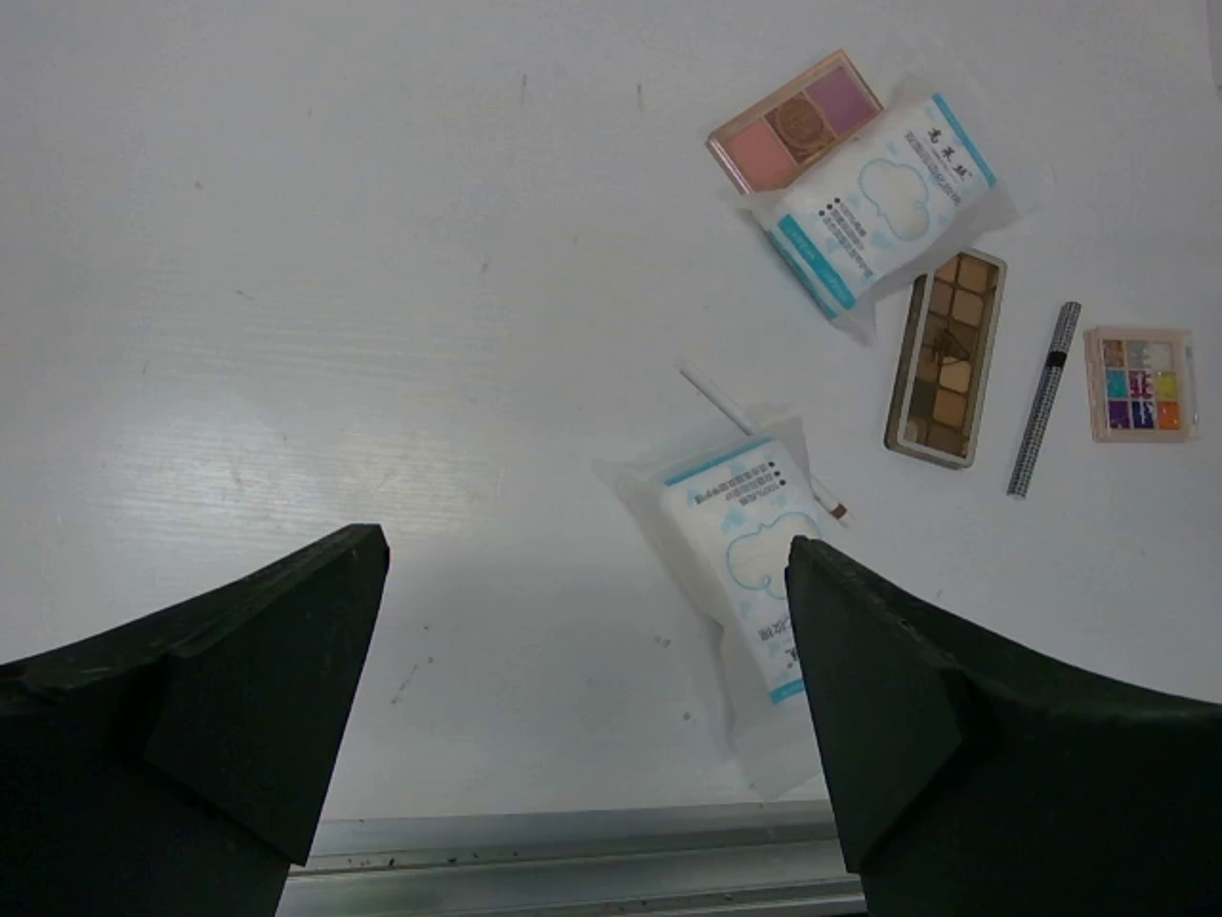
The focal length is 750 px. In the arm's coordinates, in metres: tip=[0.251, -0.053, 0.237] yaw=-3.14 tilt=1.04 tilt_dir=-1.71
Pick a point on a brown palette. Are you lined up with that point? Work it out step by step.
Brown palette: at (951, 314)
Where the gripper would land if lowered straight down: (492, 563)
Gap right in the image: about 0.260 m
Gap up in the image: about 0.148 m
Image right, in the arm's axes = (cos(yaw), sin(yaw)) = (cos(-3.14), sin(-3.14)) = (-1.000, -0.002)
Image up, in the arm's axes = (-sin(yaw), cos(yaw)) = (0.002, -1.000)
Move = gap right * image right + gap up * image up = 0.260 * (-1.000, -0.002) + 0.148 * (0.002, -1.000) = (-0.260, -0.149) m
New position = tip + move = (0.251, -0.053) + (-0.260, -0.149) = (-0.009, -0.202) m
Length of the move = sqrt((-0.260)^2 + (-0.149)^2) = 0.300 m
Lined up (within 0.02 m)? 0.300 >= 0.02, so no
